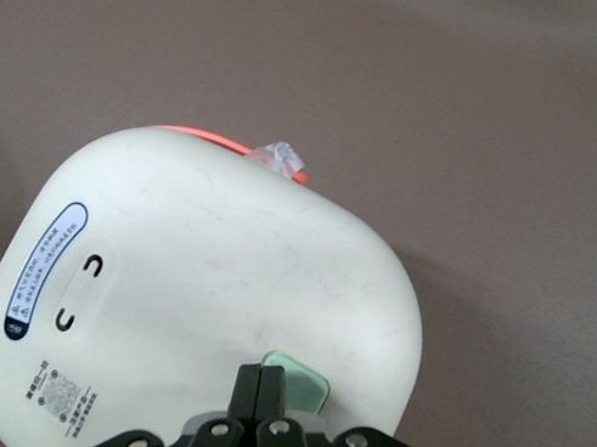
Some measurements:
Need depth of the button seen at column 308, row 382 from the camera.

about 16.0 centimetres

How far would I have to move to get from the button seen at column 308, row 382 to the spot at pixel column 248, row 317 in a straight line?

about 3.1 centimetres

Is the spot at pixel column 94, row 388 less than 30 centimetres out from the lens?

yes

Please tell me the depth of the spot at pixel column 557, row 383 as seen from the camera.

about 30.4 centimetres

distance camera the spot at pixel column 493, row 58

about 34.4 centimetres

Give an estimate of the distance between the spot at pixel column 557, row 383 and the spot at pixel column 234, row 41.

about 35.2 centimetres

